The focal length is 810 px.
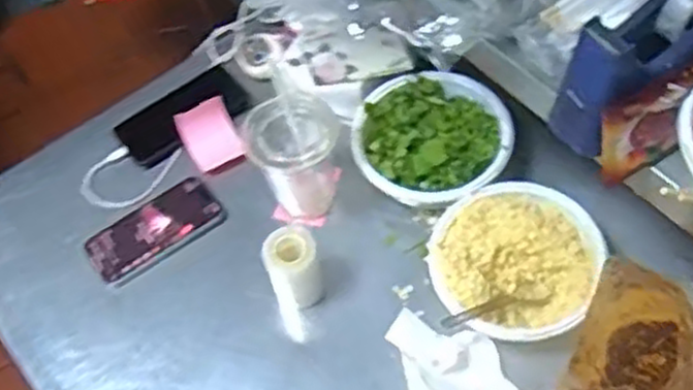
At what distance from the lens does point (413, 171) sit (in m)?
0.873

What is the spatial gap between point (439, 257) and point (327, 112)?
184 mm

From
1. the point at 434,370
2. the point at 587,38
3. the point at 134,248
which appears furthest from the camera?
the point at 134,248

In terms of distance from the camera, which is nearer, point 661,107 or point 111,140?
point 661,107

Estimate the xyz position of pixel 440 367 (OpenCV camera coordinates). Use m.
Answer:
(0.091, 0.168, 0.781)

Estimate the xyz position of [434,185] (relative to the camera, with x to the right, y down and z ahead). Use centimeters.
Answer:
(9.5, -1.1, 86.7)

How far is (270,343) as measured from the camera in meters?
0.822

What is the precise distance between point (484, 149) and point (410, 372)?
26.2cm

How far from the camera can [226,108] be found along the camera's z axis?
0.987 meters

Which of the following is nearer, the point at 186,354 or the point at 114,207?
the point at 186,354

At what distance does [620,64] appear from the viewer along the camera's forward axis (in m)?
0.562

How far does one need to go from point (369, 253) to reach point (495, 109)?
218 millimetres

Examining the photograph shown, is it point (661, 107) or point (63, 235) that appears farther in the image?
point (63, 235)

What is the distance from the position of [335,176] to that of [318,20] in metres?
0.179

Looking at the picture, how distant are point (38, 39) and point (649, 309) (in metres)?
1.902

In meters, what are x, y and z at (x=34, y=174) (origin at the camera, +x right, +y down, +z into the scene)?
(-0.364, -0.023, 0.979)

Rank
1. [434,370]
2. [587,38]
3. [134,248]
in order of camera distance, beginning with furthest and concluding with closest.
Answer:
[134,248], [434,370], [587,38]

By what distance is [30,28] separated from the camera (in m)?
2.202

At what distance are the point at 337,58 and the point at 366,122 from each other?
3.29 inches

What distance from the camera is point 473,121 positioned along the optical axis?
897mm

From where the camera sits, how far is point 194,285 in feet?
2.854

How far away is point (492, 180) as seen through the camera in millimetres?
845

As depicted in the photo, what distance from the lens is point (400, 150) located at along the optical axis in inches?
34.80
